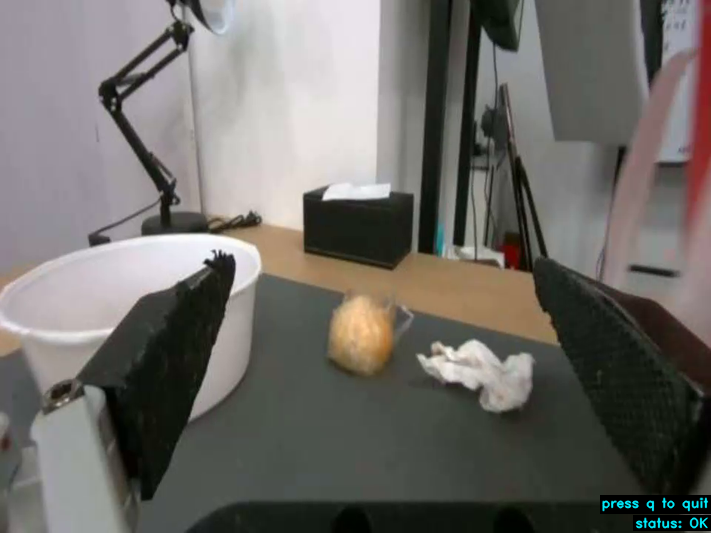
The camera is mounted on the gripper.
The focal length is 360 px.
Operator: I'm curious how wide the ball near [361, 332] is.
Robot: 7.5 cm.
